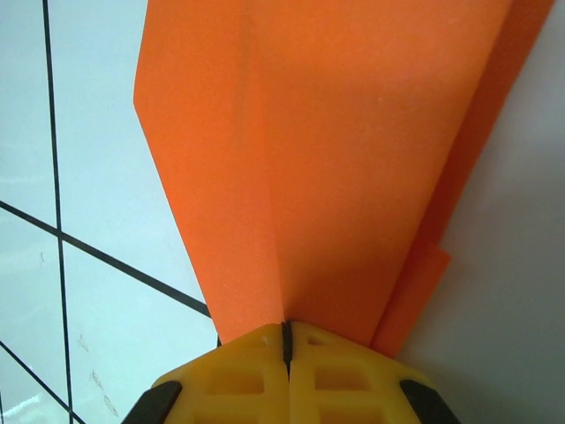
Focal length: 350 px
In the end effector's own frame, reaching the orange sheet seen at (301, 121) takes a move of 0 centimetres right, 6 centimetres up and 1 centimetre forward.
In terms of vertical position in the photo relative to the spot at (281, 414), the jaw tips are further up.
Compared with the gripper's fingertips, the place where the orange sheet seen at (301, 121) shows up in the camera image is higher.
